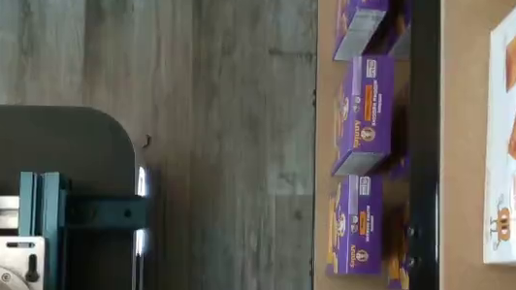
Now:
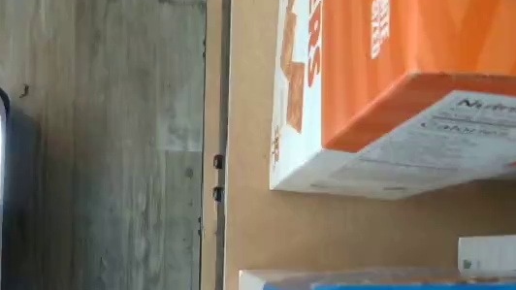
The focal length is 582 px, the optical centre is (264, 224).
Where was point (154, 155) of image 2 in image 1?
[265, 199]
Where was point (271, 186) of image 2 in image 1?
[486, 260]
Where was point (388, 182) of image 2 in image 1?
out of view
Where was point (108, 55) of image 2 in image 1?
[222, 106]
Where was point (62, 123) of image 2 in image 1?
[180, 171]
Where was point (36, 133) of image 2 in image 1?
[157, 180]
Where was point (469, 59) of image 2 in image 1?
out of view
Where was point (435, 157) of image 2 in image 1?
out of view
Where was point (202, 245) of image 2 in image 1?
[314, 287]
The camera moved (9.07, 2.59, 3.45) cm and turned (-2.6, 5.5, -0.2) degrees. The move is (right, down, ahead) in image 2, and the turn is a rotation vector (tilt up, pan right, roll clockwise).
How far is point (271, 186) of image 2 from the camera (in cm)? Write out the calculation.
Same point in image 1: (486, 260)
Lens distortion: small
Without the rotation = (486, 260) rotated by (2.6, -5.5, 0.2) degrees = (424, 233)
Shift in x = 424 − 271 = 153 px
Pixels from centre = 424 − 264 = 160 px
Depth = (focal length × move right − pixels from centre × move ahead) ÷ shift = (582 × 9.07 − 160 × 3.45) ÷ 153 = (5278.74 − 552) ÷ 153 = 4726.74 ÷ 153 = 30.9 cm
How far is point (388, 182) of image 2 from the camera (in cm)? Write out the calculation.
Same point in image 1: out of view, so can't triangulate
Depth by eye ≈ 25.0 cm
